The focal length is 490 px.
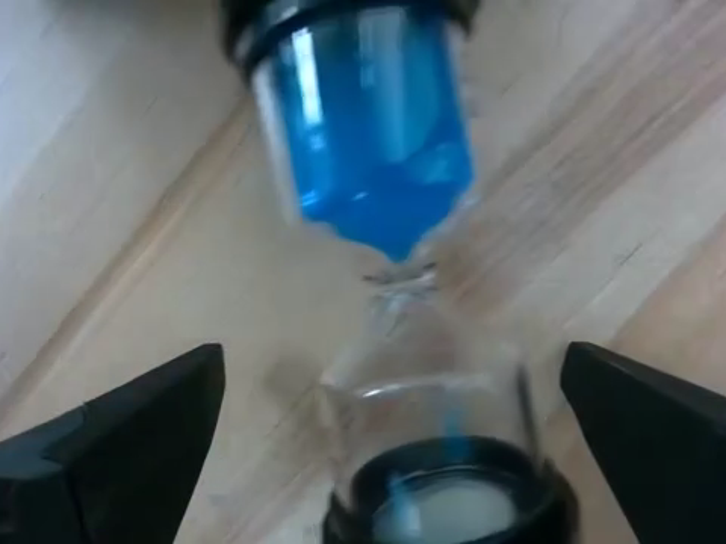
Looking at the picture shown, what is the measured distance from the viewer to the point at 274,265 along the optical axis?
0.350 feet

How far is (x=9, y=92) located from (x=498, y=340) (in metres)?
0.122

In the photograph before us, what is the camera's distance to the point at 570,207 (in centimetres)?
10.0

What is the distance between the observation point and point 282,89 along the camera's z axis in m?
0.079

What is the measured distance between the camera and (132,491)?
2.70 inches

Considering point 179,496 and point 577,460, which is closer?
point 179,496

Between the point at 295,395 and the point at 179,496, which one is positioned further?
the point at 295,395

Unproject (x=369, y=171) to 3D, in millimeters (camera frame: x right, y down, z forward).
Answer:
(1, -15, 75)

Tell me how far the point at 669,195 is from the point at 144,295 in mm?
113

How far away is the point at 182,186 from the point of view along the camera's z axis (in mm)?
107

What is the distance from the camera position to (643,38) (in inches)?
3.80

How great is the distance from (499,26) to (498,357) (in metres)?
0.067

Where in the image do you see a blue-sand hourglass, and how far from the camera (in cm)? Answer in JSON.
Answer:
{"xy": [381, 197], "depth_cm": 7.7}

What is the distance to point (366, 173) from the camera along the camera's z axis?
0.075m

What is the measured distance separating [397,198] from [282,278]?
0.040m

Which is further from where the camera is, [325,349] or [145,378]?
[325,349]

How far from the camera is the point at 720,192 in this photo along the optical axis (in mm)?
97

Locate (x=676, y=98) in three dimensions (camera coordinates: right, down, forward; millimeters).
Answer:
(62, -34, 97)
